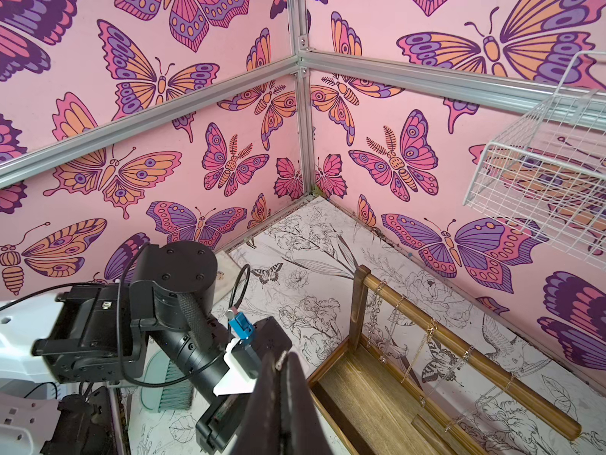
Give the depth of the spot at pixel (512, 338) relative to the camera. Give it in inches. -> 21.6 in, roughly.
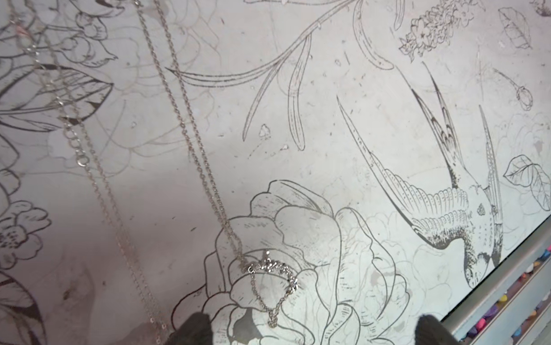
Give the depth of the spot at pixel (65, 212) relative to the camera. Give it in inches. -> 5.6 in, roughly.
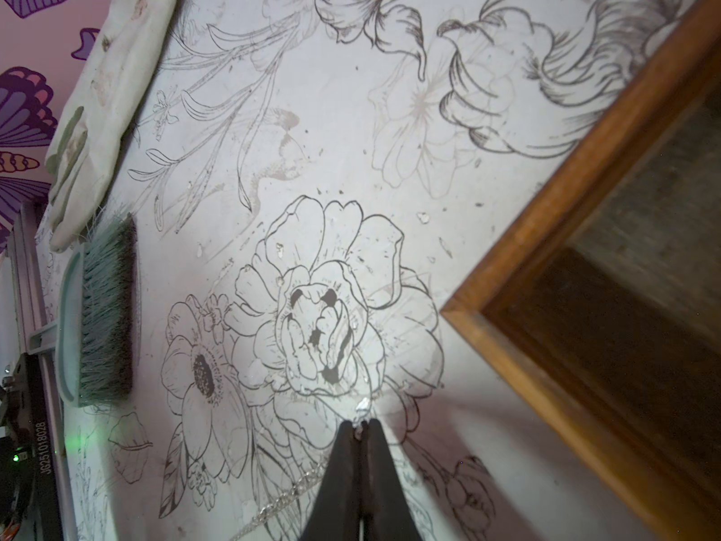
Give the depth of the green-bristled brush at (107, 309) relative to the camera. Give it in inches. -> 8.5 in, roughly.
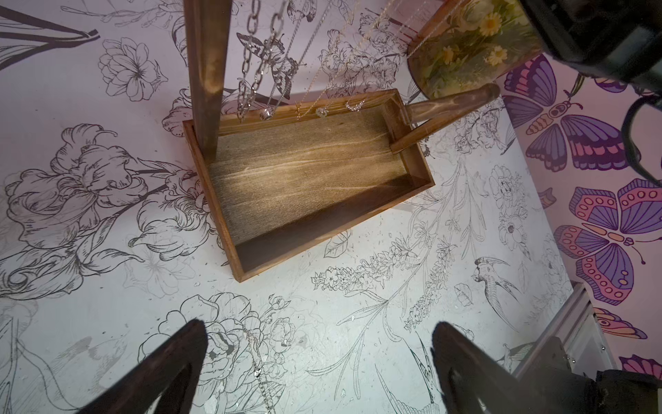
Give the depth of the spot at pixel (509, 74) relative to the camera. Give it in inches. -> 23.7 in, roughly.
